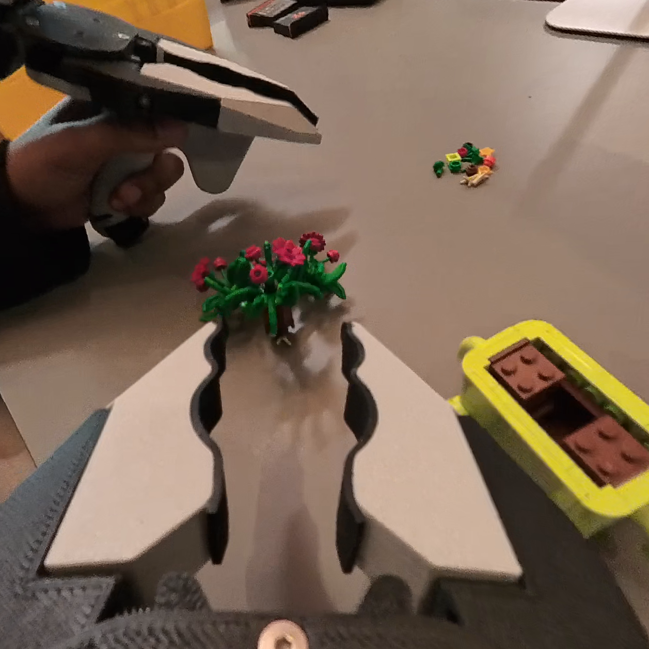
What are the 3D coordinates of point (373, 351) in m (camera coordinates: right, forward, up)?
(0.012, 0.116, -0.008)

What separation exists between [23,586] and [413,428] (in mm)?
73

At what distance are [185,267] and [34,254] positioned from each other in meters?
0.096

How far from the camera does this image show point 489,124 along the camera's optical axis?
33.0 cm

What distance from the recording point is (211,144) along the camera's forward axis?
0.242 meters

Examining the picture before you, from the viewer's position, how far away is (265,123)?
235 millimetres

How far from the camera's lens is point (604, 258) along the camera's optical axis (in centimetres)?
23.3

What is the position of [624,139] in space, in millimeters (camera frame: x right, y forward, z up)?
(186, 296, 115)

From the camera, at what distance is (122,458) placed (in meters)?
0.075

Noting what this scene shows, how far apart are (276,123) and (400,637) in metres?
0.243

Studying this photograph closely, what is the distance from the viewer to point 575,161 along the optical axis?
0.945 feet

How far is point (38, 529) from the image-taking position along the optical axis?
60mm

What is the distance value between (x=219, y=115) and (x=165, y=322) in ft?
0.379

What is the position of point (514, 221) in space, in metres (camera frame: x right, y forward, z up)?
(0.107, 0.260, 0.058)

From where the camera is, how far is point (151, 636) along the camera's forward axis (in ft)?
0.149

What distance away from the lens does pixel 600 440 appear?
0.130 m

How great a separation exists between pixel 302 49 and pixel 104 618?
1.785ft

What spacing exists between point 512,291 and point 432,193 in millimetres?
95
